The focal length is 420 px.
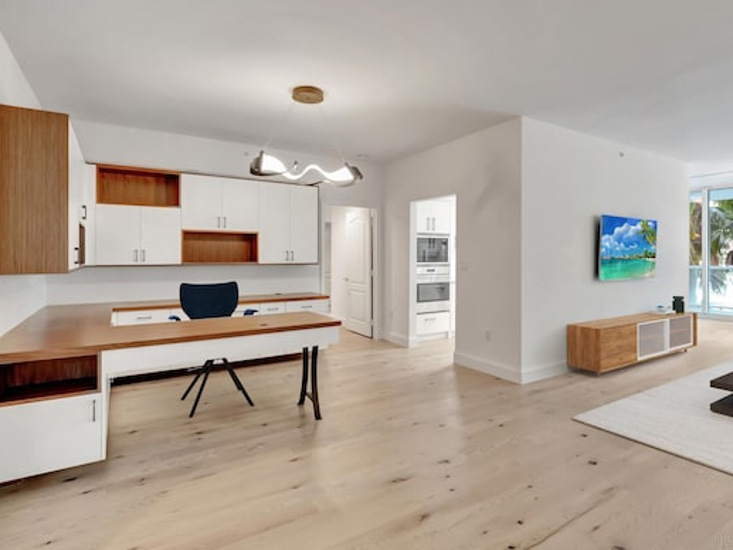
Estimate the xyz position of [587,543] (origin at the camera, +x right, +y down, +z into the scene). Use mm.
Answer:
(980, 1186, 1834)

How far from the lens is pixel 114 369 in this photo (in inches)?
101

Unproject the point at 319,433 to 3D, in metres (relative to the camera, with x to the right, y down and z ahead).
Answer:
(-0.33, 1.14, 3.11)

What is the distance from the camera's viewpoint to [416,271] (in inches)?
236

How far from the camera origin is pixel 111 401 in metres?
3.89

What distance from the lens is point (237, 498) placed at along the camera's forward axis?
7.56ft

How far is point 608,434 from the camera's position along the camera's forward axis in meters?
2.94

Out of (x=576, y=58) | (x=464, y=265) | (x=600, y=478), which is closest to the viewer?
(x=600, y=478)

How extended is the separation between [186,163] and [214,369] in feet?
7.84

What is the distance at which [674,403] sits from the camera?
347cm

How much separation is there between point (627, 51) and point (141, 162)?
4.74 meters

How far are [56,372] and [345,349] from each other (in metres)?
3.40

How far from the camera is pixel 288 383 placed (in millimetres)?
4332

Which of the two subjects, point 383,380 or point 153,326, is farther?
point 383,380

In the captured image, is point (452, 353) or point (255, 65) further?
point (452, 353)

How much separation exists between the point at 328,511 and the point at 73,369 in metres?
2.04

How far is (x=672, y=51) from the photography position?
2.79 meters

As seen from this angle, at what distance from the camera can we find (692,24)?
2447mm

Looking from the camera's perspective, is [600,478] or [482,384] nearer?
[600,478]

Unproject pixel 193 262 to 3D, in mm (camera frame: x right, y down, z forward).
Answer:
(-1968, -140, 4995)

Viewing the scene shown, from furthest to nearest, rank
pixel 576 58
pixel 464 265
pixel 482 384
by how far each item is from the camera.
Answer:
pixel 464 265, pixel 482 384, pixel 576 58

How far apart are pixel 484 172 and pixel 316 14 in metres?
2.69

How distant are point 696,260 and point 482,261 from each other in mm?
5960
